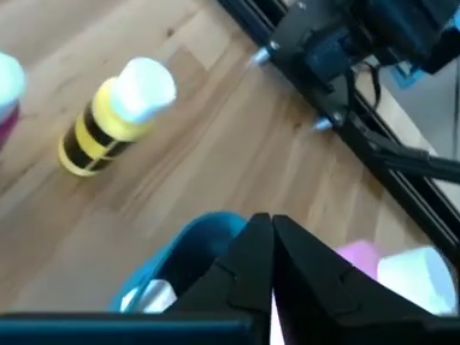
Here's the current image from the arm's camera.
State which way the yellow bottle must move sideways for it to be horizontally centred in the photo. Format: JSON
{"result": "right"}
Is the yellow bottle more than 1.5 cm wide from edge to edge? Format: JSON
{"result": true}
